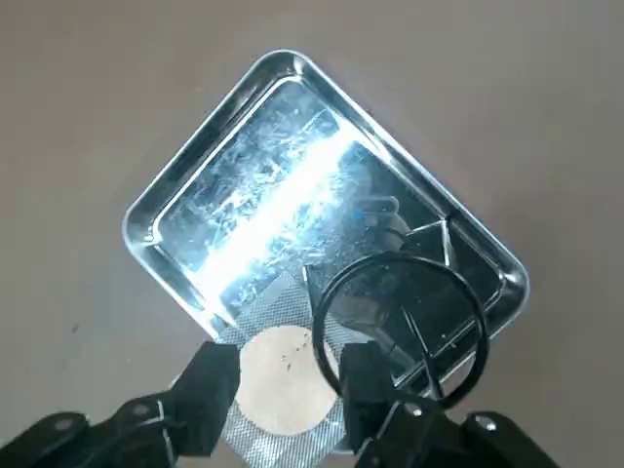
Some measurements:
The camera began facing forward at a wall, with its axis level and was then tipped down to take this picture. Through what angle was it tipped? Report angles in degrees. 81°
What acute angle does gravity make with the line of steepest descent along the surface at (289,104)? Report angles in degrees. 88°
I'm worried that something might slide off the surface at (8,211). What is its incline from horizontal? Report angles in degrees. 0°
